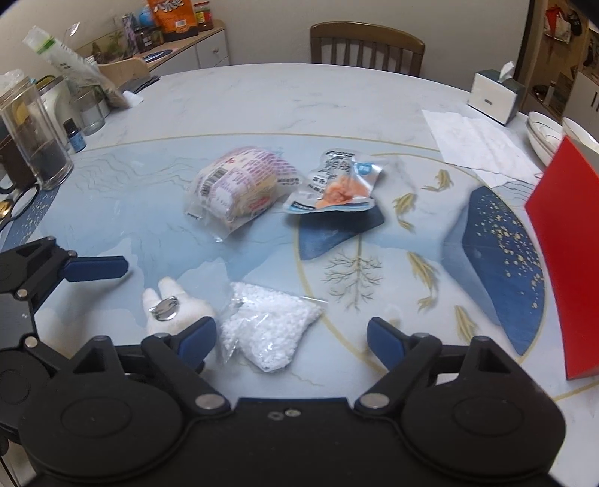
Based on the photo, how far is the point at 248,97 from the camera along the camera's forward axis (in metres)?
0.38

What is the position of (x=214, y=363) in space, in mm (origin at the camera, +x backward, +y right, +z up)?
(-164, -51, -69)

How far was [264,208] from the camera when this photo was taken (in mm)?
226

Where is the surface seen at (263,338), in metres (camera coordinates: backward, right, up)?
(-0.156, -0.018, -0.048)

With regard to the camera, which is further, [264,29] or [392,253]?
[264,29]

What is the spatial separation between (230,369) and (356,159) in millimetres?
215

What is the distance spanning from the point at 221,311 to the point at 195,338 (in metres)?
0.06

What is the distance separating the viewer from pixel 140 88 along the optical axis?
1.545ft

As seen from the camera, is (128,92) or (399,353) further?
(128,92)

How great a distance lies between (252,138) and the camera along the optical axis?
12.08 inches

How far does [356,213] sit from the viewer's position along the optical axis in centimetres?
23.3

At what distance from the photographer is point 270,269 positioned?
20.4 centimetres

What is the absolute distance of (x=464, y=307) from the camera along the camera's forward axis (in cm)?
17.9

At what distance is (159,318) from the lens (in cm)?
15.5

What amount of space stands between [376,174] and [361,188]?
0.02m

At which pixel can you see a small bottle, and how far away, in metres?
(75, 137), 0.323 metres

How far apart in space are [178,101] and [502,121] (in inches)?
22.77

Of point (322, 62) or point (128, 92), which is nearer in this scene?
point (128, 92)
